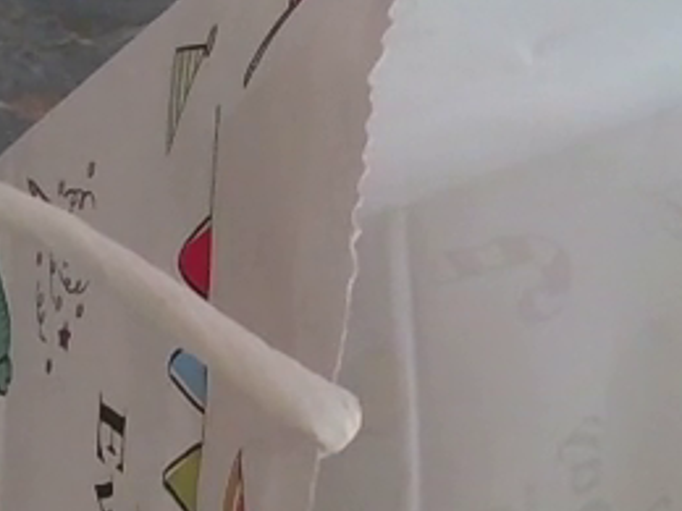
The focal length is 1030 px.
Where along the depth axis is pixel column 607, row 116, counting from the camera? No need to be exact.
Around 20 centimeters.
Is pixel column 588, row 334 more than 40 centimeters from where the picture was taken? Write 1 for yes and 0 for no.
0
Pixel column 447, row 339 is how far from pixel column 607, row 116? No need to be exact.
Around 7 centimeters.
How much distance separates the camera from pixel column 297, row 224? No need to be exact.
Around 9 centimeters.
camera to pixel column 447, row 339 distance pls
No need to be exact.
Around 24 centimeters.
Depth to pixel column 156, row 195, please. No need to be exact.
Around 13 centimeters.
